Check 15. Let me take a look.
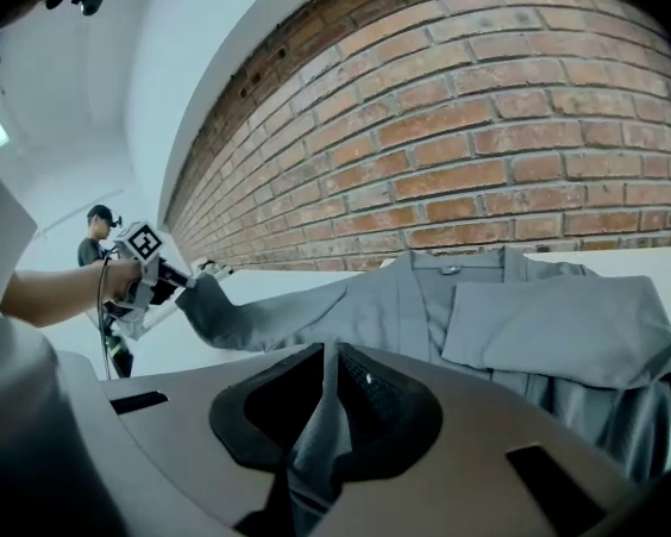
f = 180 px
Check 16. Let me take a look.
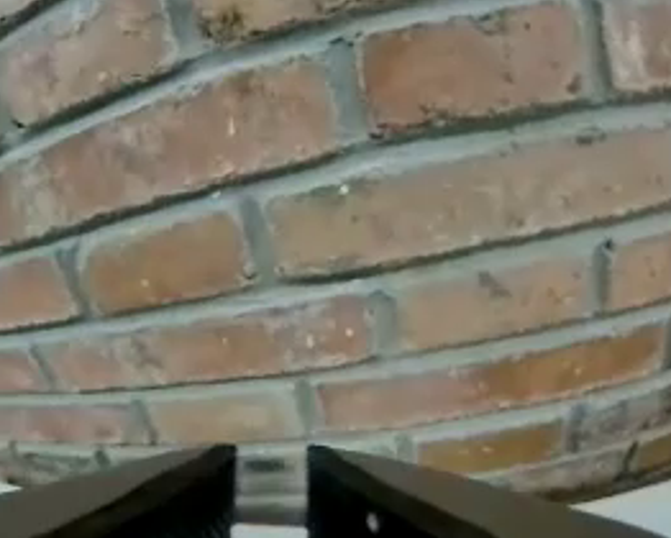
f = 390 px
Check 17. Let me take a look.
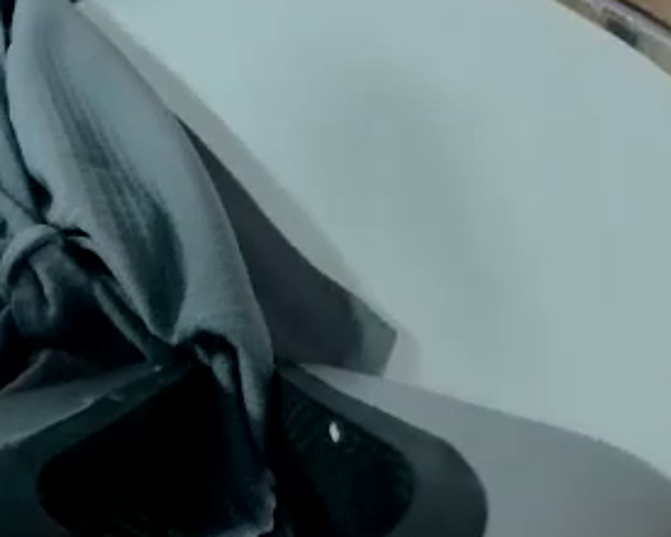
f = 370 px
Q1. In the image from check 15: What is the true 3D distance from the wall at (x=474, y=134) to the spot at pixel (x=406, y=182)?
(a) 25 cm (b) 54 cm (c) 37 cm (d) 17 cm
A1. d

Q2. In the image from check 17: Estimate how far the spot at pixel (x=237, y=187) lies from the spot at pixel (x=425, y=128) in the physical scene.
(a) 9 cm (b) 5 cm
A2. a

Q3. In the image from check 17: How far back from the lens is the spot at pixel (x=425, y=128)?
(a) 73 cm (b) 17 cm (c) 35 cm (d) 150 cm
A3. b

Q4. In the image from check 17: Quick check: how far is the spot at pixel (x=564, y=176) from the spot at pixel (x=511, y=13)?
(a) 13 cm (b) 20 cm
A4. a

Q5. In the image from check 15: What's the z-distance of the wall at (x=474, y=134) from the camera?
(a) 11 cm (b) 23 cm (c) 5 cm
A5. b

